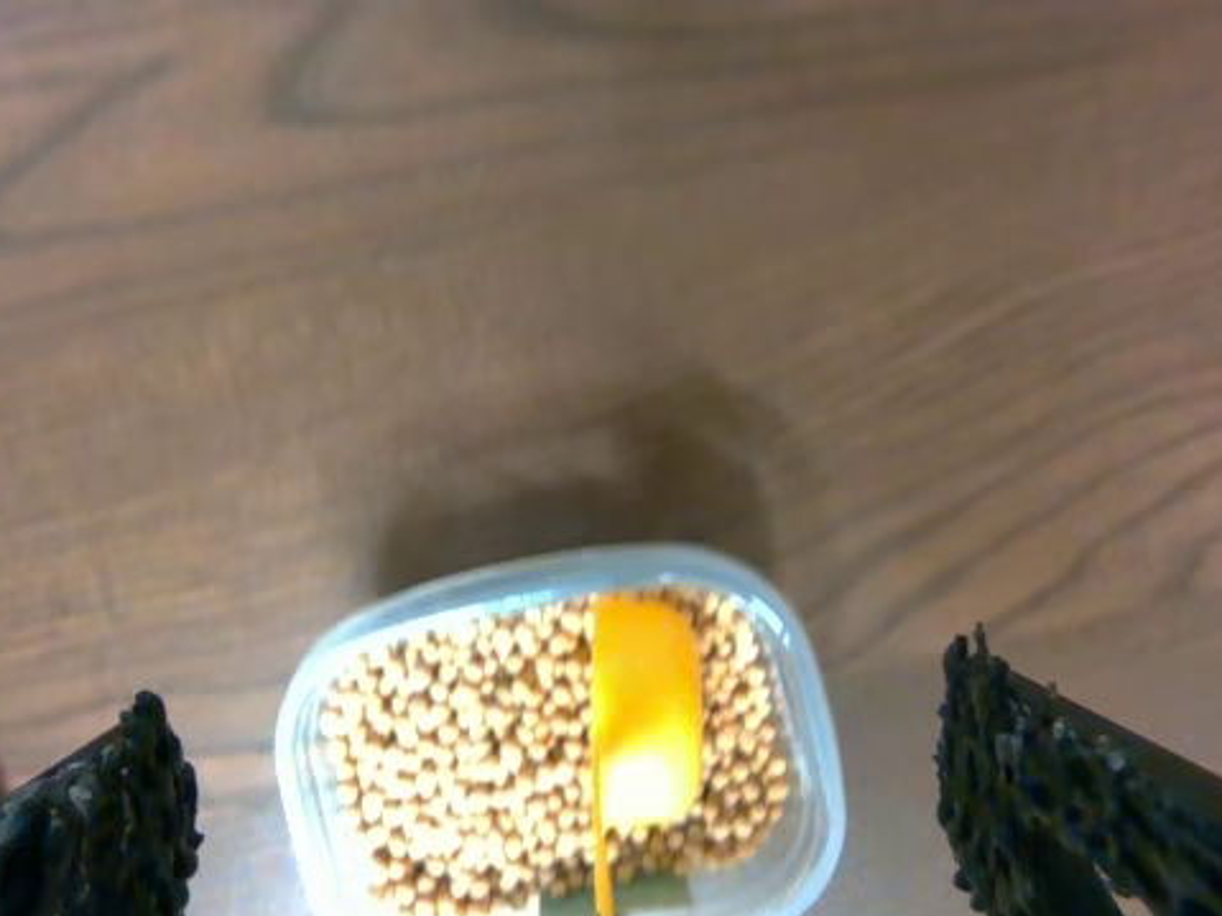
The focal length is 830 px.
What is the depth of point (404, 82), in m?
0.307
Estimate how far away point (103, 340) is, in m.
0.317
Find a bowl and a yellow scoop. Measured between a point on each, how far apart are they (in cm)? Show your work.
Bowl: pixel (531, 575), depth ≈ 24.4 cm
Yellow scoop: pixel (646, 646), depth ≈ 22.8 cm
Offset across the image ≈ 3.6 cm
Depth offset = 24.4 - 22.8 = 1.6 cm
Total distance = sqrt(offset across the image^2 + depth offset^2) = sqrt(3.6^2 + 1.6^2) = 3.9 cm
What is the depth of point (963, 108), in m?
0.296
